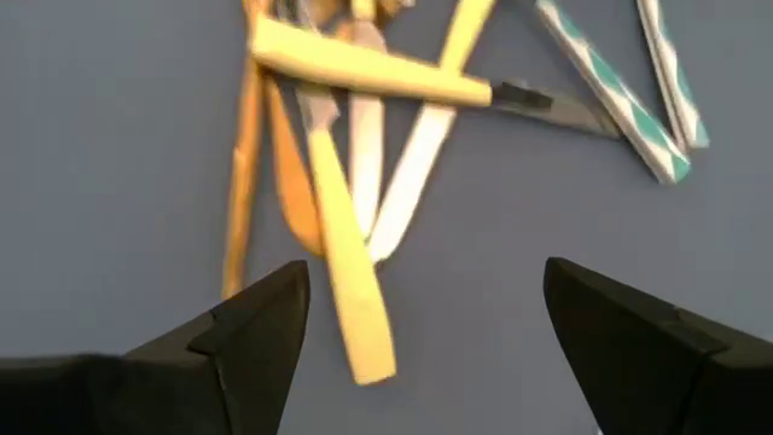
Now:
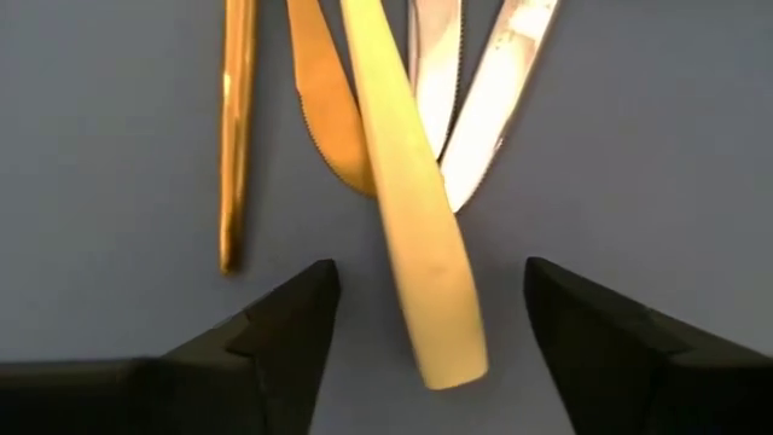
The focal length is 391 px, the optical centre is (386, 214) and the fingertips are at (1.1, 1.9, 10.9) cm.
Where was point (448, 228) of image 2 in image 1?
[370, 279]
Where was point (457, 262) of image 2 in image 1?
[375, 302]
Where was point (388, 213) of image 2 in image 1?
[334, 268]
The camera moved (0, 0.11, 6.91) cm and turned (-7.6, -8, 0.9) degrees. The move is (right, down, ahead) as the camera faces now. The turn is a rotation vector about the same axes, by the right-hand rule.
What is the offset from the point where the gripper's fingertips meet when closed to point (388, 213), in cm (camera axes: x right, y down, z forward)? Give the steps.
Same point in image 1: (334, 268)
Lens distortion: small
With the camera's turn undone = (334, 268) rotated by (7.6, 8, -0.9) degrees = (390, 216)
Shift in y = 216 − 213 = 3 px, too small to triangulate
Estimated depth ≈ 9.4 cm
Right of the camera = (x − centre x) × depth ÷ focal length = (388 − 386) × 9.4 ÷ 391 = 0.0 cm
Down from the camera = (y − centre y) × depth ÷ focal length = (213 − 214) × 9.4 ÷ 391 = 0.0 cm
Offset = (right, down, depth) − fingertips = (0.0, 0.0, 9.4) − (1.1, 1.9, 10.9) = (-1.1, -1.9, -1.5) cm
Is that point where the fingertips would close? no
